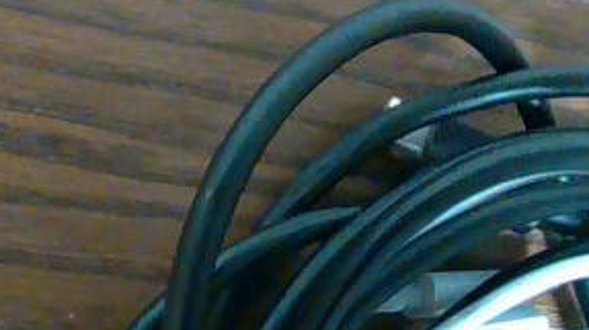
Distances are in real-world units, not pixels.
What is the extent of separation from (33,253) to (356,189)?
0.153 ft

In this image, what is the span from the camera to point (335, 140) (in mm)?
100

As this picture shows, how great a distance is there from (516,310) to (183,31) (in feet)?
0.213

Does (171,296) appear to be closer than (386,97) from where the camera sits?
Yes

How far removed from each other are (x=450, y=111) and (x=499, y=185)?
1.3 cm

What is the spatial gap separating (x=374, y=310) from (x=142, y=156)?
0.039 meters

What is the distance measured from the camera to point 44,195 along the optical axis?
0.281 feet

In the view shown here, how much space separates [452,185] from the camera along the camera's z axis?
89mm

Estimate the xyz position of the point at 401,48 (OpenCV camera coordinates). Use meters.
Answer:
(0.016, -0.017, 0.105)

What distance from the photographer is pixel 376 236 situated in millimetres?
87

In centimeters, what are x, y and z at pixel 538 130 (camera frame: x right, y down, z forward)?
(3.2, -0.4, 9.5)

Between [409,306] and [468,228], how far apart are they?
0.048 feet

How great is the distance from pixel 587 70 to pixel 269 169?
0.047 meters

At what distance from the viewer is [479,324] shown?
91 mm

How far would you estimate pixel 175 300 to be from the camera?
8.2 centimetres

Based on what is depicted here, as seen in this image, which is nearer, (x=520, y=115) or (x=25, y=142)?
(x=25, y=142)

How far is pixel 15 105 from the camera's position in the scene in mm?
84

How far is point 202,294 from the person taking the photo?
0.272ft

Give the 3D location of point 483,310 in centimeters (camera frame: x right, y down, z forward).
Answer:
(2.5, 2.0, 9.1)

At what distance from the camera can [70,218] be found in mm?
87
